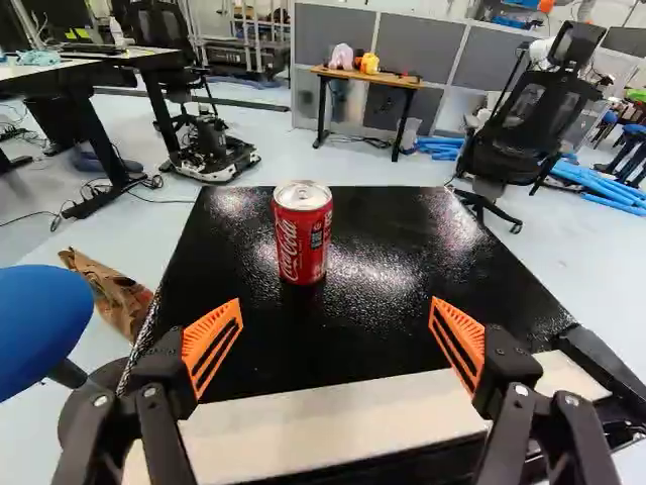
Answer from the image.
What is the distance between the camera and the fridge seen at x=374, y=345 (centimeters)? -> Estimated at 23.5 centimeters.
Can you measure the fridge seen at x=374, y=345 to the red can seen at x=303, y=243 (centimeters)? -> Roughly 12.2 centimeters in a straight line.
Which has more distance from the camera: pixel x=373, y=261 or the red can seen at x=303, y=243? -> Pixel x=373, y=261 lies farther out.
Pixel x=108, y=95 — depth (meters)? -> Around 3.491 meters.
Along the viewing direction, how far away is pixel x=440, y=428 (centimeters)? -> It's roughly 18.8 centimeters from the lens.
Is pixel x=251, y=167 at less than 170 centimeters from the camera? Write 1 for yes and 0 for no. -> 0
